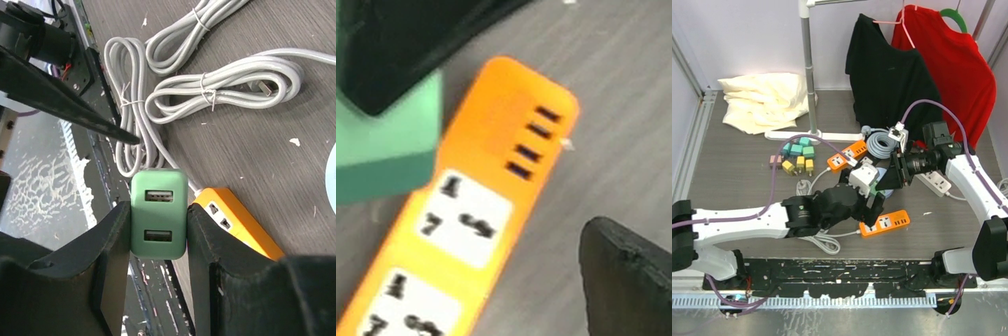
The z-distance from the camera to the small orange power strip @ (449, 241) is 29.4 cm.
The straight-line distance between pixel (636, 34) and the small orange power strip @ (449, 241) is 16.4 cm.
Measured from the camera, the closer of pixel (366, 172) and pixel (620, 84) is pixel (366, 172).
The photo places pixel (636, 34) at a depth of 38.0 cm.
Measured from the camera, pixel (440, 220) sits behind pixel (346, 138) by 15.1 cm.
